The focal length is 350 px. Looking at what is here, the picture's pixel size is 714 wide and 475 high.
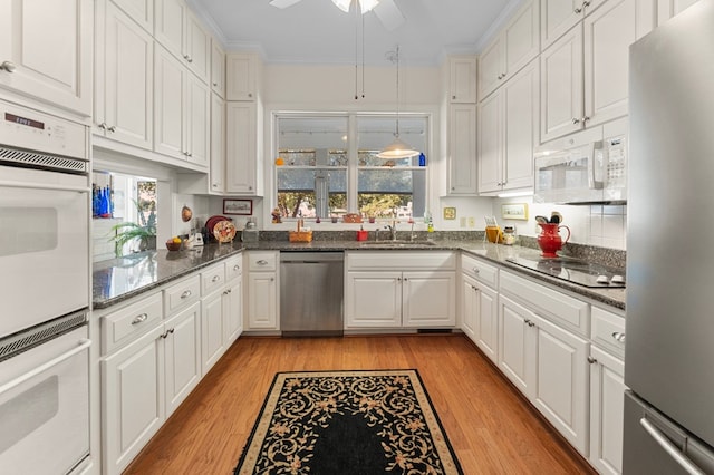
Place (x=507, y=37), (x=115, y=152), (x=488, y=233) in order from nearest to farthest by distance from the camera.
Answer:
(x=115, y=152), (x=507, y=37), (x=488, y=233)

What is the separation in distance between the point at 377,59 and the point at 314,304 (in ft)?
8.90

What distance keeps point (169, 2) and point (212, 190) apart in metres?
1.48

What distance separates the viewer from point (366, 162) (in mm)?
4070

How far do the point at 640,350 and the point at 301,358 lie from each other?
240 centimetres

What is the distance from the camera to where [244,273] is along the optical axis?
10.8 feet

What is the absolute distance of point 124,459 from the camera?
4.94 ft

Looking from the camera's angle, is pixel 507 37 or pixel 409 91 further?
pixel 409 91

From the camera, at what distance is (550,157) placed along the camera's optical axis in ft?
7.40

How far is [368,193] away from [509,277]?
2.10m

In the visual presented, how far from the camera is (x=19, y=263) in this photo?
3.36ft

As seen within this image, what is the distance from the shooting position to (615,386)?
55.6 inches

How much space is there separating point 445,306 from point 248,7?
3.17 m

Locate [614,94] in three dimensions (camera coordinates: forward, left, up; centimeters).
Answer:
(181, -135, 75)

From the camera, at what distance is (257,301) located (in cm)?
333

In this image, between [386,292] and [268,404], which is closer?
[268,404]

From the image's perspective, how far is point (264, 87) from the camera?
3.85 m

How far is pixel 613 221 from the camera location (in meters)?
2.23

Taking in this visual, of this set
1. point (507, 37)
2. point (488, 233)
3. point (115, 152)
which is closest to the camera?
point (115, 152)

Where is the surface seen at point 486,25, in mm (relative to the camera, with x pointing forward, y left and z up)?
(3174, -1193, 1950)

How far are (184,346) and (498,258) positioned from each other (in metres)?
2.21

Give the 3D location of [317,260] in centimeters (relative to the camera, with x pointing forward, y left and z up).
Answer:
(334, 38, -22)

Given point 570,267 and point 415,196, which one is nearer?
point 570,267
